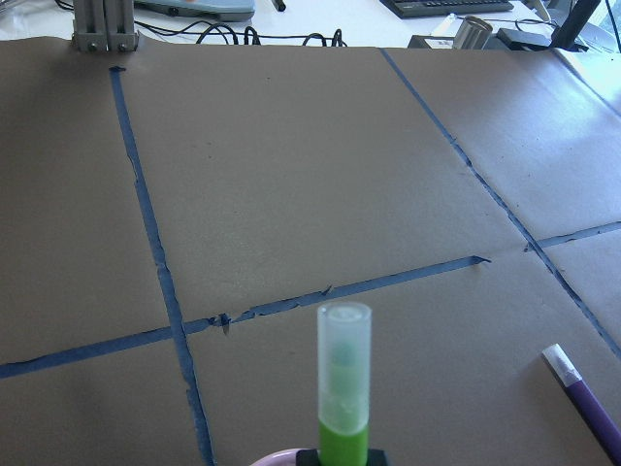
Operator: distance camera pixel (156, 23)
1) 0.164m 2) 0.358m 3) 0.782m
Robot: 3
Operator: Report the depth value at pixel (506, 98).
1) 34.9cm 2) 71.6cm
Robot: 2
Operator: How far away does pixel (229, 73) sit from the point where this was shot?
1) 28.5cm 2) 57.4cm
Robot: 2
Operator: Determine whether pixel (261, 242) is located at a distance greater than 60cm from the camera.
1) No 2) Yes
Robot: 1
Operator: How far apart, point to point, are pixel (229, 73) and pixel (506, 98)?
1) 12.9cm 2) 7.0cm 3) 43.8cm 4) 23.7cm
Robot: 3
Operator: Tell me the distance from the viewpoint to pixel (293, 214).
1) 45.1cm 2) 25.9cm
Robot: 1
